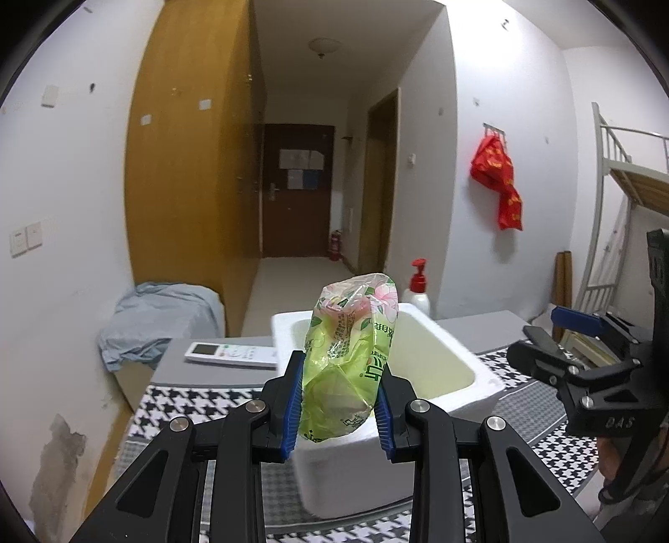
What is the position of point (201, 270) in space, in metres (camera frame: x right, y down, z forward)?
(-0.734, -0.110, 1.266)

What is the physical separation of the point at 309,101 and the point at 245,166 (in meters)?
2.069

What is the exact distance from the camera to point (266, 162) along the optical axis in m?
3.317

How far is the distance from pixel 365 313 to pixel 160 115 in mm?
1534

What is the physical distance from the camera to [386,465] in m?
0.155

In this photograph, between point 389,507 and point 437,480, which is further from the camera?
point 389,507

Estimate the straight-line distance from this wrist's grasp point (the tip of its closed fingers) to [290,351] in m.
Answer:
0.097

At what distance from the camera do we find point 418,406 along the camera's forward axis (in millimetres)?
75

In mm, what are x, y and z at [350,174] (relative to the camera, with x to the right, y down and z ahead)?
(191, -1574, 3250)

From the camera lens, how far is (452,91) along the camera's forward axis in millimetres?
1076

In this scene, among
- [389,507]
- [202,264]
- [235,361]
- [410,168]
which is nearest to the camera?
[389,507]

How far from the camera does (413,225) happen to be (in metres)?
1.788

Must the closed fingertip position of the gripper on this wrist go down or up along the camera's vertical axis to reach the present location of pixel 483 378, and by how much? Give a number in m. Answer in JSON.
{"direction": "down", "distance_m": 0.039}

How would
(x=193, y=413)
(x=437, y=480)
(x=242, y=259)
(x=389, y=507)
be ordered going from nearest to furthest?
(x=437, y=480), (x=389, y=507), (x=193, y=413), (x=242, y=259)

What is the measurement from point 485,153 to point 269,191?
10.057ft

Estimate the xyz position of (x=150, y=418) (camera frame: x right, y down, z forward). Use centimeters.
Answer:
(-28.1, 19.3, 27.7)

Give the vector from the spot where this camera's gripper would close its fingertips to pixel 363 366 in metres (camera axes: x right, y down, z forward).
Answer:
(0.011, -0.005, -0.033)

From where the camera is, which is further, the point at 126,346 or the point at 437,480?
the point at 126,346

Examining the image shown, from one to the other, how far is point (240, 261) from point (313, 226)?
208.0 centimetres

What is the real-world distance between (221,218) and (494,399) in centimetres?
144.5

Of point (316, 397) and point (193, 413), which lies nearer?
point (316, 397)

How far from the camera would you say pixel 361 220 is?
2856 millimetres

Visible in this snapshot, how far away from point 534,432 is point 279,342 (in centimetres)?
40.6

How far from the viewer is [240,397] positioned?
355 millimetres

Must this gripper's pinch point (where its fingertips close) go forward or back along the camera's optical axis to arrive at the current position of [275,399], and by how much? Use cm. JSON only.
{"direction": "back", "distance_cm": 4.9}

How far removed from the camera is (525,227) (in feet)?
4.833

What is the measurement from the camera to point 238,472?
47mm
